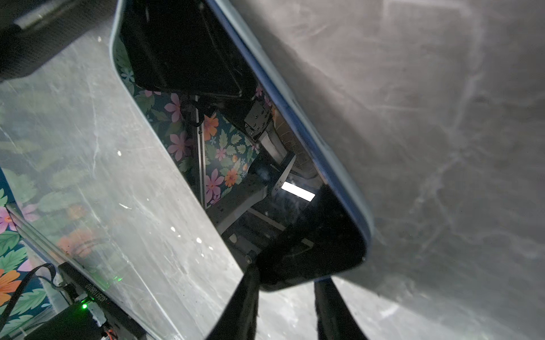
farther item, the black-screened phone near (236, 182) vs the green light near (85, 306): The green light.
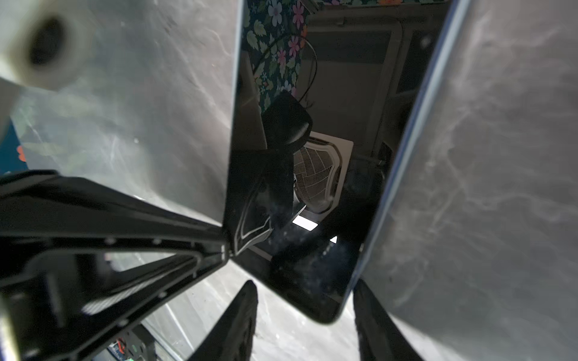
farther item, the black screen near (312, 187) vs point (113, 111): Point (113, 111).
